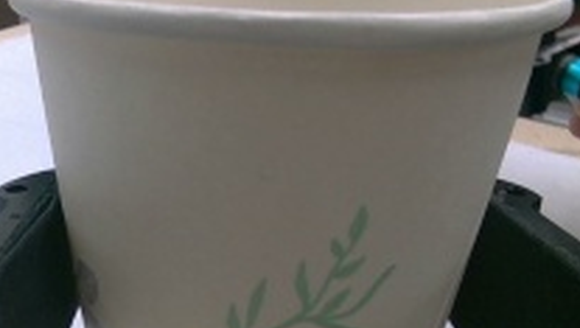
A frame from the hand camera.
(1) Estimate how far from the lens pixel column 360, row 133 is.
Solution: 0.058 m
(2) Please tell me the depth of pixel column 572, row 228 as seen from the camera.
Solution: 0.372 m
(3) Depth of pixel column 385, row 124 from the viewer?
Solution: 0.059 m
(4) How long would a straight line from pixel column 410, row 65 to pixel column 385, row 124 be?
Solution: 0.006 m
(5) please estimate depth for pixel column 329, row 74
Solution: 0.055 m
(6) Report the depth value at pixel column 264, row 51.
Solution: 0.054 m
